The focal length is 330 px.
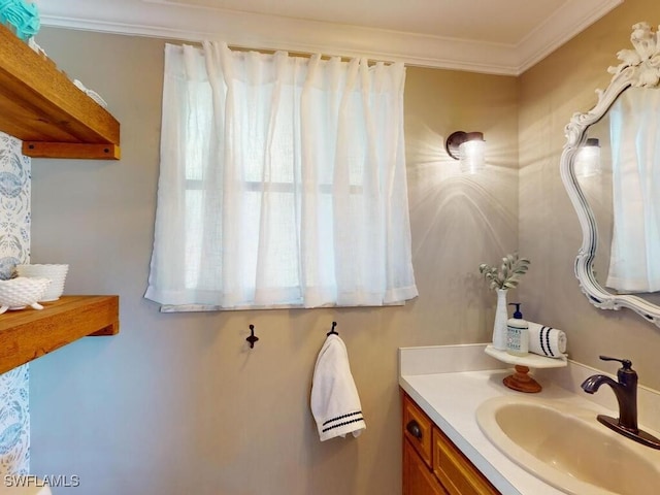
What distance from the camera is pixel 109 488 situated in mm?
1318

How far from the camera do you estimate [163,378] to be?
1.35m

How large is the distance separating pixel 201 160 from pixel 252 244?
1.33 ft

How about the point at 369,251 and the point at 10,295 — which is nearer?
the point at 10,295

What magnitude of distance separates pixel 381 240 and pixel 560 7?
1.19m

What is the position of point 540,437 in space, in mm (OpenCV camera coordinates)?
(762, 687, 1189)

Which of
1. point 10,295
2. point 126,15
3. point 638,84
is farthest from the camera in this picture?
point 126,15

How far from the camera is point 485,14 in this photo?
1389 mm

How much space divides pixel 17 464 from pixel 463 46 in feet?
8.26

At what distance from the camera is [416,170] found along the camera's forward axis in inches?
60.9

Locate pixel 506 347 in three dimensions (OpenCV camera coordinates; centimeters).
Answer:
(75, 42, 140)

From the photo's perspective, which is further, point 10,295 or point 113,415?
point 113,415

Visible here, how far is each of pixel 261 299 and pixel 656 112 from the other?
1501mm

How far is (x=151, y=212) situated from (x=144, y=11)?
80 centimetres

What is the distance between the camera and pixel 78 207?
1.31 metres

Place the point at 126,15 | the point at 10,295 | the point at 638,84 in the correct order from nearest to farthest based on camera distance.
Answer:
the point at 10,295, the point at 638,84, the point at 126,15

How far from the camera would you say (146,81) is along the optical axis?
53.4 inches

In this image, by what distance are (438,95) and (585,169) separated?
0.70 meters

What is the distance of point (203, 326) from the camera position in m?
1.38

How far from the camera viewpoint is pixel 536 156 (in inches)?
60.6

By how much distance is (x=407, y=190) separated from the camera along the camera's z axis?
5.01 ft

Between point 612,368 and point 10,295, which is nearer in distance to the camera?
point 10,295

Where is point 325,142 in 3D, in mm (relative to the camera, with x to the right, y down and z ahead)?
(-20, -457, 1438)
